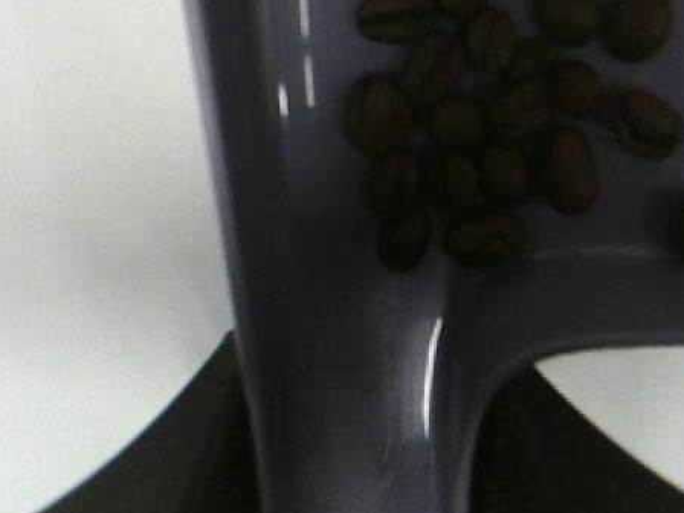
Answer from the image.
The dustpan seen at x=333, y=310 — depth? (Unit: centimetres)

Roughly 12.7 centimetres.

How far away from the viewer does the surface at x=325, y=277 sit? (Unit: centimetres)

The surface at x=325, y=277 sits about 12.6 centimetres away.

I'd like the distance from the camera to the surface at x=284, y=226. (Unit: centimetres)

It's about 12.3 centimetres away.

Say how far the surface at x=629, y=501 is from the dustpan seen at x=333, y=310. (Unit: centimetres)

~6.2 centimetres

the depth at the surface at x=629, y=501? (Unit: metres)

Roughly 0.074 metres from the viewpoint.

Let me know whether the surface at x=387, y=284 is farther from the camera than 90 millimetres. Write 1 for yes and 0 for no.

1

